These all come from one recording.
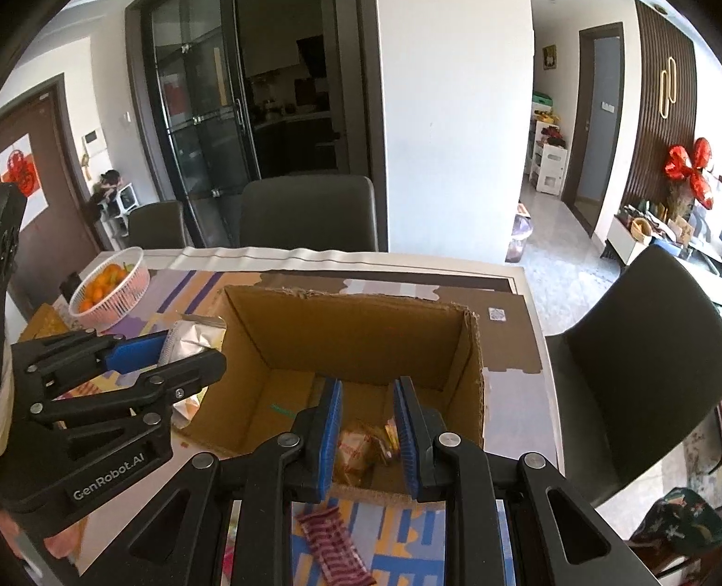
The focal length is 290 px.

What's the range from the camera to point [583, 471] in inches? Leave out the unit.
14.6
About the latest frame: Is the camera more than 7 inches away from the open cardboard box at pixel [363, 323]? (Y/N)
Y.
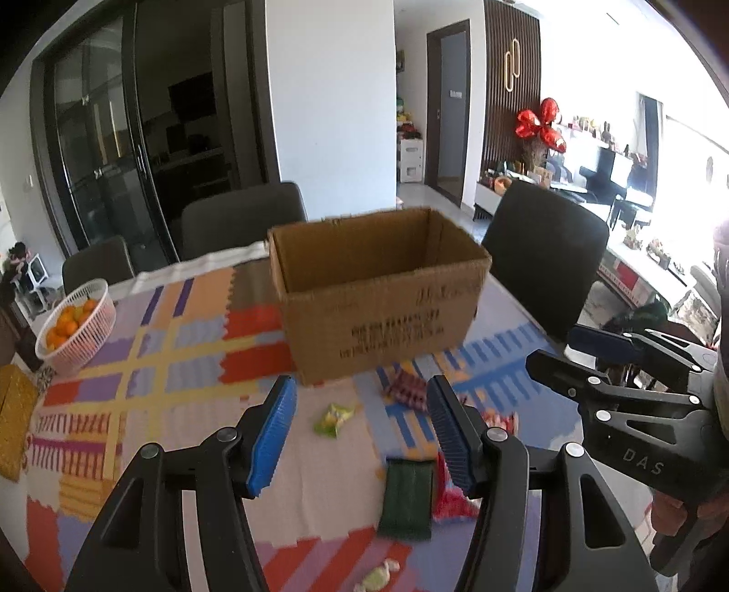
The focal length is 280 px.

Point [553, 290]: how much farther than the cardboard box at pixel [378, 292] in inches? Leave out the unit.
15.0
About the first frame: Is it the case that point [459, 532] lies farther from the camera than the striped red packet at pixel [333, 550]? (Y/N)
N.
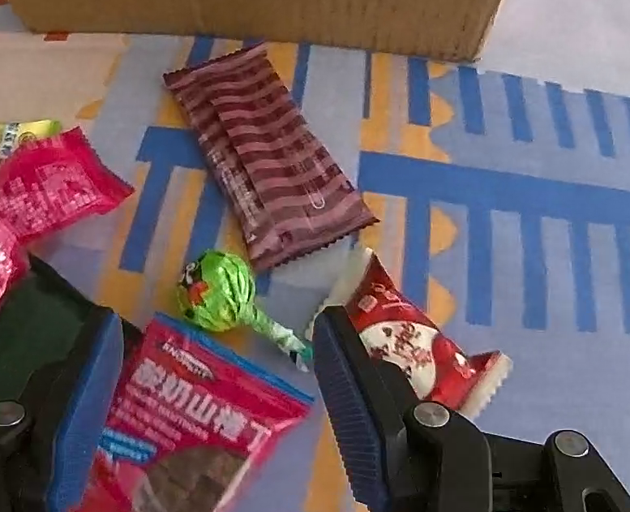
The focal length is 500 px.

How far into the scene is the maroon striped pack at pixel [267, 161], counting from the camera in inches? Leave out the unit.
7.0
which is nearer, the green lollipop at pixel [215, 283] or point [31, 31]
green lollipop at pixel [215, 283]
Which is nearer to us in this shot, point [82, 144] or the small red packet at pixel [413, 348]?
small red packet at pixel [413, 348]
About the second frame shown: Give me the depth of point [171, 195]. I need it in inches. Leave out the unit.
102.0
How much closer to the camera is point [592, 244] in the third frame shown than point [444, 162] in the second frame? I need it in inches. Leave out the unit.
117.2
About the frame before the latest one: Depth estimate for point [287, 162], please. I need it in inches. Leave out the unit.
46.5
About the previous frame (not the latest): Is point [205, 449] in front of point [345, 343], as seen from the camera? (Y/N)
Y.
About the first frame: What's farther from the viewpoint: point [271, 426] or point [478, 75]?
point [478, 75]
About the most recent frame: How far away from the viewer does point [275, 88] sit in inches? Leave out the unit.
7.6
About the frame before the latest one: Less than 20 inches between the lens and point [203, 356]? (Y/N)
Y.
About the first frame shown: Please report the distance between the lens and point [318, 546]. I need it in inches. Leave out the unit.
7.5
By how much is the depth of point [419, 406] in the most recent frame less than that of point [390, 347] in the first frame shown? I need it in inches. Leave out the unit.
7.1
